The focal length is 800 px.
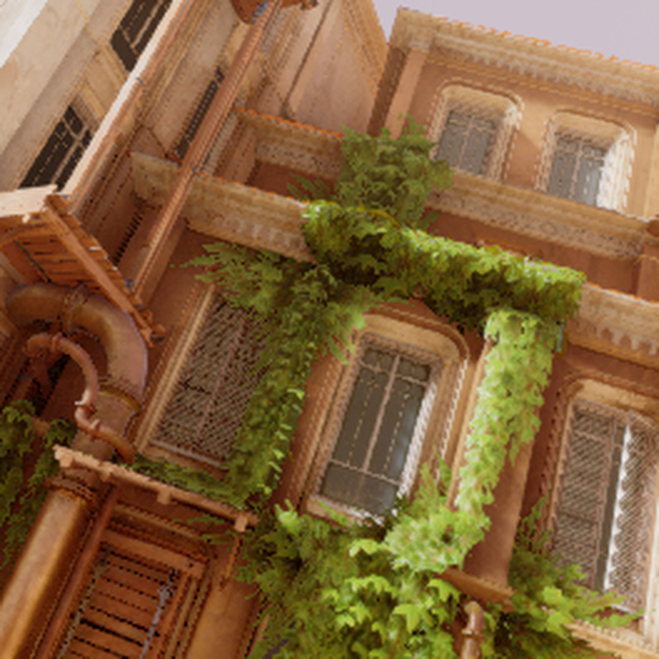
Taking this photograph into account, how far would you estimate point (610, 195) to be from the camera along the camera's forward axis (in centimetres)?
1712

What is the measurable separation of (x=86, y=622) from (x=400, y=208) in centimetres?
958

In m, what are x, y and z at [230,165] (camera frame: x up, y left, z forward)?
(3.13, 1.97, 15.58)

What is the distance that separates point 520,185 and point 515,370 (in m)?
5.92

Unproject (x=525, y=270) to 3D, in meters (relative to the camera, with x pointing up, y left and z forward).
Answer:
(0.75, -2.52, 11.68)

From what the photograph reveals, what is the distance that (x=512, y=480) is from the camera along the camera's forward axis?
34.2ft

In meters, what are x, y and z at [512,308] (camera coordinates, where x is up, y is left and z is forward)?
(0.25, -2.40, 11.82)

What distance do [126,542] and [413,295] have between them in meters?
5.47

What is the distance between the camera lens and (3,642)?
7703mm

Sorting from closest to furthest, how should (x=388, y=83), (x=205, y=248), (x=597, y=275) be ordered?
(x=205, y=248) < (x=597, y=275) < (x=388, y=83)

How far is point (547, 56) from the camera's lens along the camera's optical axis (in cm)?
1822

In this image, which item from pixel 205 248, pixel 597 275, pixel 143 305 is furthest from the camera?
pixel 597 275

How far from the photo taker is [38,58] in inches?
421

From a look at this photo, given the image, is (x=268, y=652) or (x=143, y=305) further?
(x=143, y=305)

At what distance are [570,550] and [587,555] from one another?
0.72ft

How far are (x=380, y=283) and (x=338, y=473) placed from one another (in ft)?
9.24

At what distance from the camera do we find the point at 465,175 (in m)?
16.1

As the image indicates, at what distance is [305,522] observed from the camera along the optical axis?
9.64 m

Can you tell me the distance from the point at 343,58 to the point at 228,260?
9.77m

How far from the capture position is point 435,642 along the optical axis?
30.2ft

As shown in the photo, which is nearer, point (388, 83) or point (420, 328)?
point (420, 328)

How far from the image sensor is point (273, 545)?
9557 millimetres
